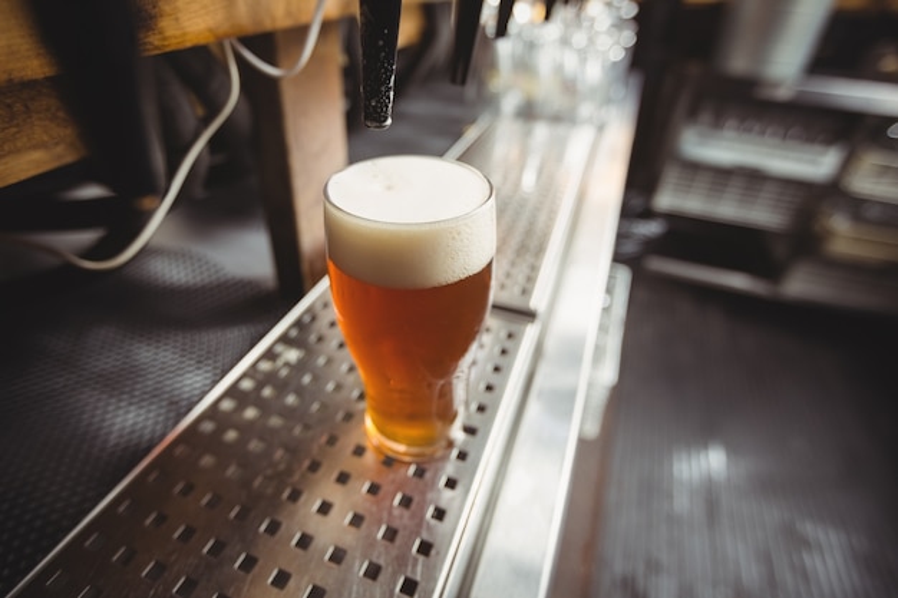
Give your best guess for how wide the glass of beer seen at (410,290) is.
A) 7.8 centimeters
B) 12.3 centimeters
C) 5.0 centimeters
A)
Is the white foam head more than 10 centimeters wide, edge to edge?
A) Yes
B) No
B)
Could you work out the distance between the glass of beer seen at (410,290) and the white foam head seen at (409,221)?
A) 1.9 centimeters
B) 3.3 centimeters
B)
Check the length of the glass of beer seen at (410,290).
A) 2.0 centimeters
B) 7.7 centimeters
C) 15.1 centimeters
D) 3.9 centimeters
C)
